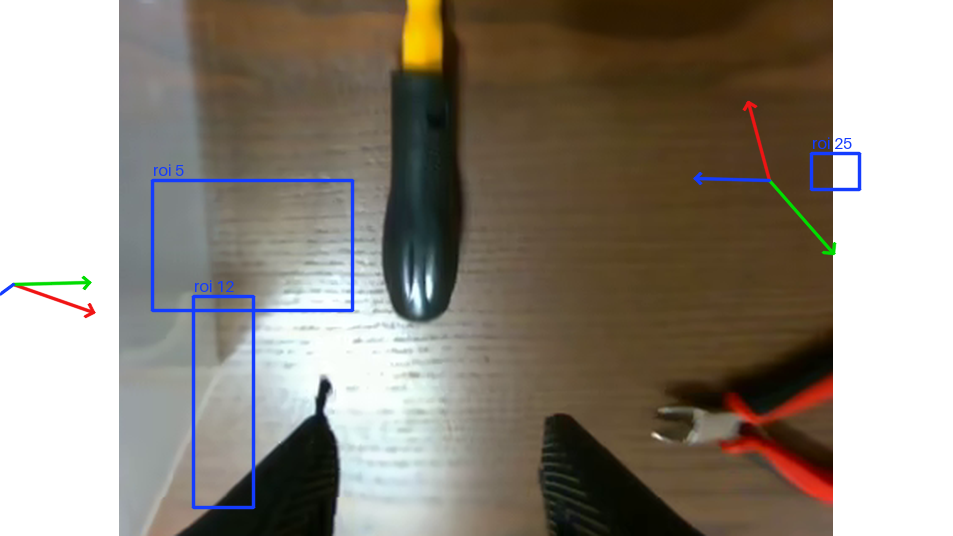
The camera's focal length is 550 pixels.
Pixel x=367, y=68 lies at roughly 159 millimeters from the camera.
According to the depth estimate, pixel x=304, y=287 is 185 millimeters from the camera.
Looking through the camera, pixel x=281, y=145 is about 166 millimeters away.
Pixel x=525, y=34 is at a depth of 159 millimeters.
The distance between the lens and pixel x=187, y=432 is 206 millimeters.
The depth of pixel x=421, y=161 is 155 millimeters.
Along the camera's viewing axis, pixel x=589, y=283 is 193 millimeters out.
